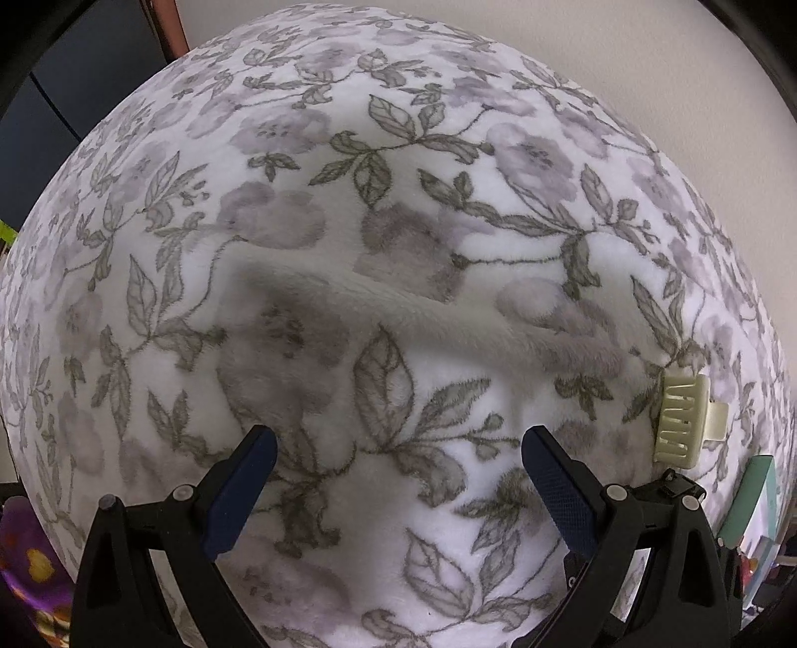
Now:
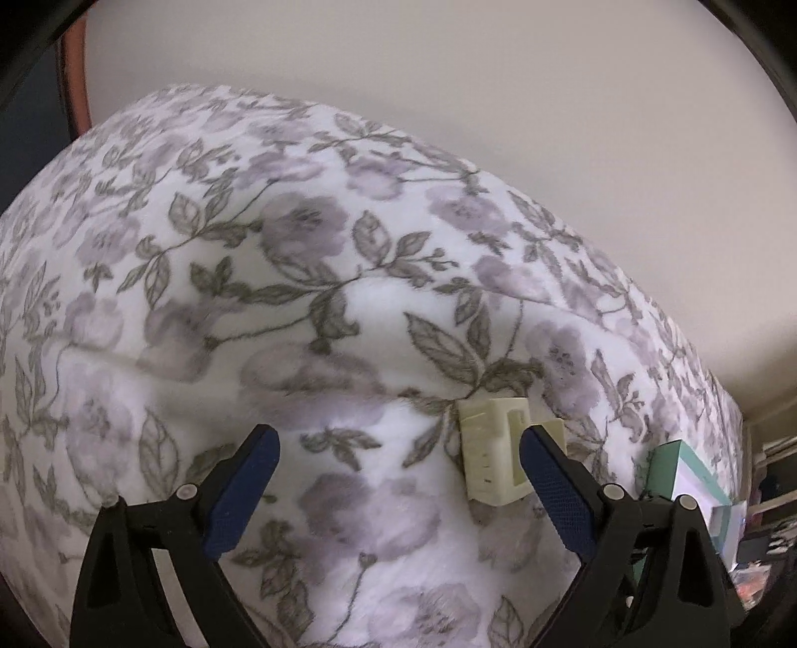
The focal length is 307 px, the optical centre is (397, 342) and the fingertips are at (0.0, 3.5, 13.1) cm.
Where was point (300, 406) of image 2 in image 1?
[567, 348]
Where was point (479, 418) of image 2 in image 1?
[683, 389]
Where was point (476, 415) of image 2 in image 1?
[680, 386]
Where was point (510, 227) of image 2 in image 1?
[688, 215]
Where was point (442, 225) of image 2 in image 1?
[644, 197]
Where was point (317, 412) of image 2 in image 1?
[578, 357]
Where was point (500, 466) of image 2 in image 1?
[698, 434]
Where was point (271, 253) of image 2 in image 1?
[511, 181]
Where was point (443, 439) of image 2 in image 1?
[652, 402]
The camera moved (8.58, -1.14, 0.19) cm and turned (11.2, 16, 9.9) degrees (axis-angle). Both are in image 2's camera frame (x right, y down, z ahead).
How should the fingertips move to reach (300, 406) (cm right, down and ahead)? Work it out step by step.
Match in image 1: (567, 348)
Lens distortion: too large to triangulate
Depth: about 13.6 cm
Right of the camera: about -4.5 cm
Down from the camera: about 3.0 cm
Offset = (right, down, depth) - fingertips = (-4.5, 3.0, 13.6) - (0.0, 3.5, 13.1) = (-4.5, -0.5, 0.5) cm
Between the fingers? maybe
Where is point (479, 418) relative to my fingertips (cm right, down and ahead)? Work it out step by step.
Match in image 1: (683, 389)
Lens distortion: too large to triangulate
Depth: about 14.0 cm
Right of the camera: about 3.9 cm
Down from the camera: about 3.6 cm
Offset = (right, down, depth) - fingertips = (3.9, 3.6, 14.0) - (0.0, 3.5, 13.1) = (3.9, 0.1, 0.9) cm
Between the fingers? maybe
